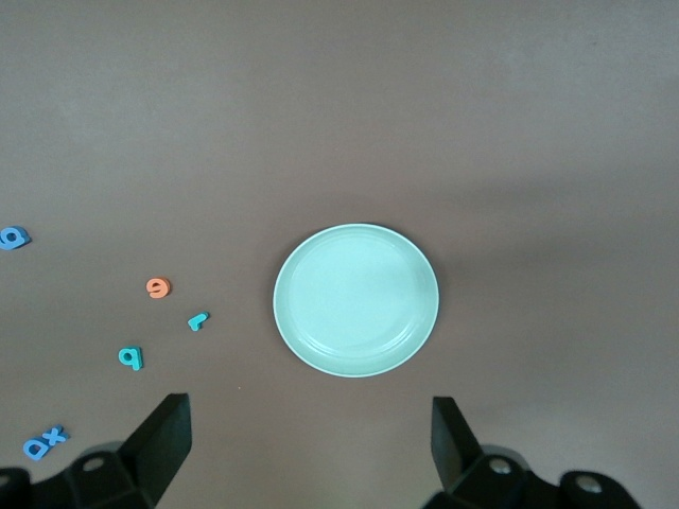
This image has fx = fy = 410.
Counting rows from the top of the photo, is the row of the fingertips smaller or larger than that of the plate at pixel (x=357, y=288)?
larger

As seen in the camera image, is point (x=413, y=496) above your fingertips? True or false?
false

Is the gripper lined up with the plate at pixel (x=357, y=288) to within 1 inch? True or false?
false

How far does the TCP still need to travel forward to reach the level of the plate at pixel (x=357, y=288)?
approx. 345 millimeters

